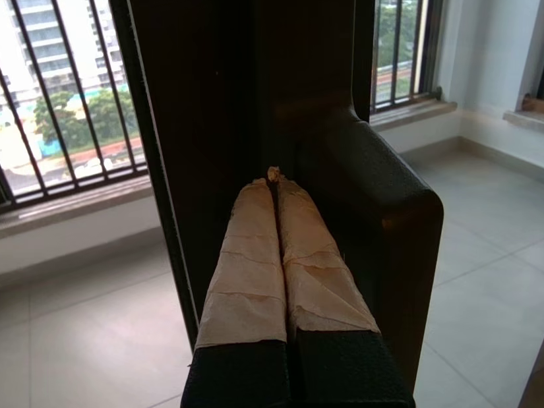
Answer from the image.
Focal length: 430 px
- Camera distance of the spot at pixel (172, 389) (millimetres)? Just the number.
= 1186
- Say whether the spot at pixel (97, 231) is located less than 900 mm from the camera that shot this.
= No.
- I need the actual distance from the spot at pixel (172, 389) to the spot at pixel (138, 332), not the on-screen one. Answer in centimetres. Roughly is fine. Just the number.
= 25
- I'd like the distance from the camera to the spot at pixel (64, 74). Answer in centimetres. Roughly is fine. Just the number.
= 141
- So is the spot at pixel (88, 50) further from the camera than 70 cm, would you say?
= Yes.
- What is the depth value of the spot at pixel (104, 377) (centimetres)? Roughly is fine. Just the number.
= 121
